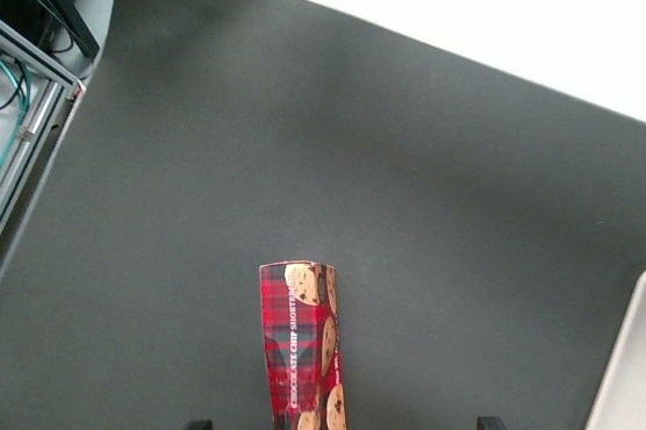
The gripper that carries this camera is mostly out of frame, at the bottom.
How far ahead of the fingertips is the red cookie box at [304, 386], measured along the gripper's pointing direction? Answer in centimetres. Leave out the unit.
15.7

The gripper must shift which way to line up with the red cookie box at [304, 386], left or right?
left

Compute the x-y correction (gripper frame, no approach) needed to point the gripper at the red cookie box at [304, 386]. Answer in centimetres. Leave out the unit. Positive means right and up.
-3.8, -5.5

